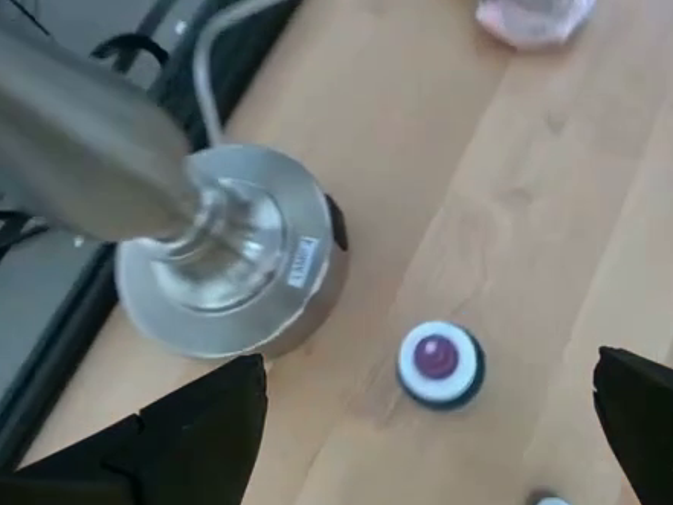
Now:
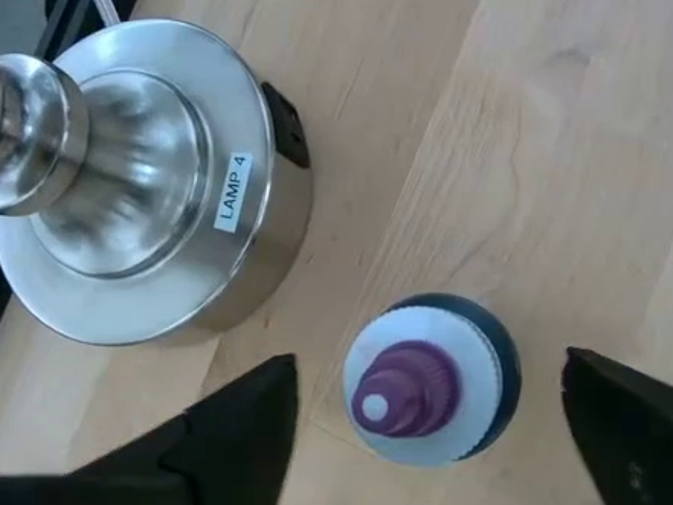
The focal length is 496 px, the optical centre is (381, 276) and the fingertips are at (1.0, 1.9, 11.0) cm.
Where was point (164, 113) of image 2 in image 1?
[262, 209]
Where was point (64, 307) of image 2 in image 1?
[170, 329]
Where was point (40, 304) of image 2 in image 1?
[152, 326]
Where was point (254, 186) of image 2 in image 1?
[316, 259]
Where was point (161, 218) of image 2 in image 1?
[250, 275]
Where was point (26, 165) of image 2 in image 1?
[191, 239]
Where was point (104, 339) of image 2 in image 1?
[193, 354]
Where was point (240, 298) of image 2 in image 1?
[295, 334]
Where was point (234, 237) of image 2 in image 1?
[298, 291]
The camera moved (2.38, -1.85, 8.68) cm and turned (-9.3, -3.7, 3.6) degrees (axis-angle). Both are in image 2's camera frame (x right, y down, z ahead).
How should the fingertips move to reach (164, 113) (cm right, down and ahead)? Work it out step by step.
Same point in image 1: (262, 209)
Lens distortion: small
Corrected for the turn = (262, 209) rotated by (9.3, 3.7, -3.6) degrees = (285, 133)
Disparity in x = 285 − 164 = 121 px
Pixels from centre = 285 − 381 = -96 px
Depth = (focal length × move right − pixels from centre × move ahead) / disparity = (496 × 2.38 − (-96) × 8.68) / 121 = (1180.48 − (-833.28)) / 121 = 2013.76 / 121 = 16.6 cm
Right of the camera = (x − centre x) × depth / focal length = (164 − 381) × 16.6 / 496 = -7.3 cm
Down from the camera = (y − centre y) × depth / focal length = (113 − 276) × 16.6 / 496 = -5.5 cm
From the fingertips = (right, down, depth) − fingertips = (-7.3, -5.5, 16.6) − (1.0, 1.9, 11.0) = (-8.3, -7.4, 5.6) cm
Between the fingers? no
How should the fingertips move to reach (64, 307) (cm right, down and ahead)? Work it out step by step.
Same point in image 1: (170, 329)
Lens distortion: small
Corrected for the turn = (170, 329) rotated by (9.3, 3.7, -3.6) degrees = (209, 260)
Disparity in x = 209 − 64 = 145 px
Pixels from centre = 209 − 381 = -172 px
Depth = (focal length × move right − pixels from centre × move ahead) / disparity = (496 × 2.38 − (-172) × 8.68) / 145 = (1180.48 − (-1492.96)) / 145 = 2673.44 / 145 = 18.4 cm
Right of the camera = (x − centre x) × depth / focal length = (64 − 381) × 18.4 / 496 = -11.8 cm
Down from the camera = (y − centre y) × depth / focal length = (307 − 276) × 18.4 / 496 = 1.1 cm
From the fingertips = (right, down, depth) − fingertips = (-11.8, 1.1, 18.4) − (1.0, 1.9, 11.0) = (-12.8, -0.8, 7.4) cm
Between the fingers? no
